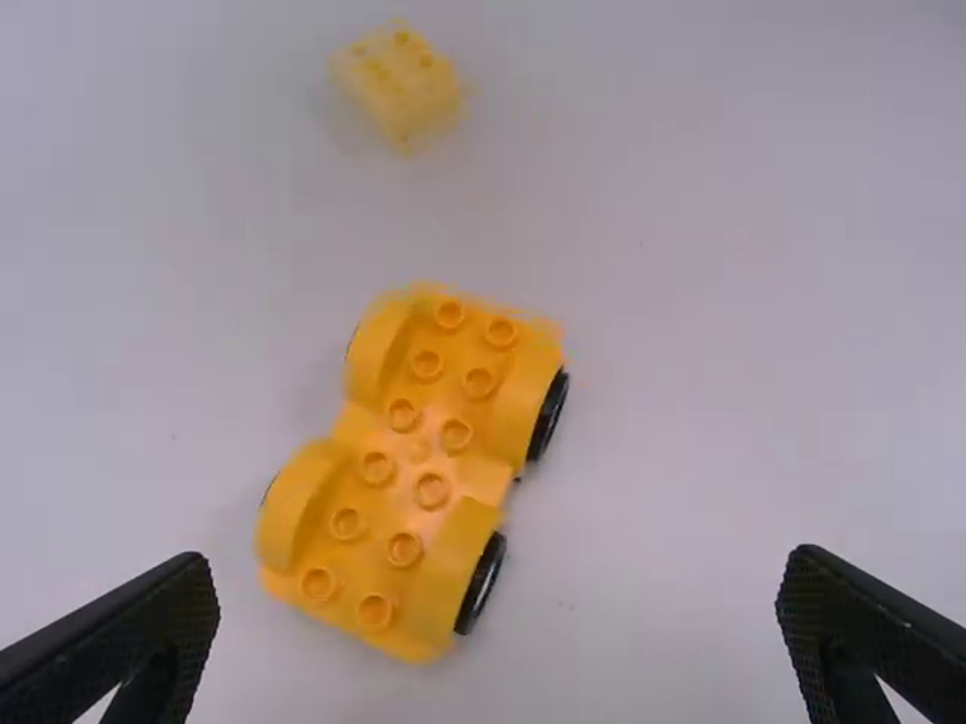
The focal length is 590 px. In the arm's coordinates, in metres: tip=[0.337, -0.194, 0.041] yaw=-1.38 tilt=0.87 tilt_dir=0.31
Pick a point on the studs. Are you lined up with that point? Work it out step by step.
Studs: at (432, 490)
Going straight down, the gripper lands at: (536, 598)
Gap right in the image ~ -0.024 m
Gap up in the image ~ 0.026 m
Image right, in the arm's axes = (cos(yaw), sin(yaw)) = (cos(-1.38), sin(-1.38)) = (0.190, -0.982)
Image up, in the arm's axes = (-sin(yaw), cos(yaw)) = (0.982, 0.190)
Move = gap right * image right + gap up * image up = -0.024 * (0.190, -0.982) + 0.026 * (0.982, 0.190) = (0.021, 0.029) m
Target = tip + move = (0.337, -0.194) + (0.021, 0.029) = (0.358, -0.165) m
Length of the move = sqrt(0.021**2 + 0.029**2) = 0.036 m
Lined up (within 0.02 m)? 0.036 >= 0.02, so no
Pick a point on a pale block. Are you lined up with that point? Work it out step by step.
Pale block: at (400, 85)
Going straight down, the gripper lands at: (536, 598)
Gap right in the image ~ -0.042 m
Gap up in the image ~ 0.173 m
Image right, in the arm's axes = (cos(yaw), sin(yaw)) = (cos(-1.38), sin(-1.38)) = (0.190, -0.982)
Image up, in the arm's axes = (-sin(yaw), cos(yaw)) = (0.982, 0.190)
Move = gap right * image right + gap up * image up = -0.042 * (0.190, -0.982) + 0.173 * (0.982, 0.190) = (0.162, 0.074) m
Target = tip + move = (0.337, -0.194) + (0.162, 0.074) = (0.499, -0.120) m
Length of the move = sqrt(0.162**2 + 0.074**2) = 0.178 m
Lined up (within 0.02 m)? 0.178 >= 0.02, so no
